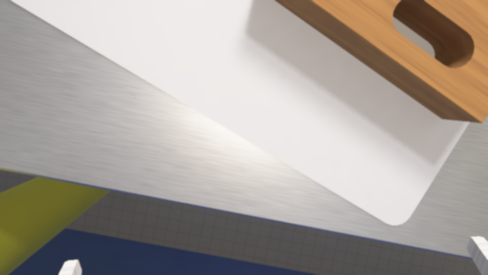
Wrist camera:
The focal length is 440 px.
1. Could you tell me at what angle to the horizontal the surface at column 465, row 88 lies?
0°
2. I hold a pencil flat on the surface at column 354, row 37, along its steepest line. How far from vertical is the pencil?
0°
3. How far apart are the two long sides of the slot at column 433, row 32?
25 millimetres
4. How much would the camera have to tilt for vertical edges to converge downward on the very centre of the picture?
6°
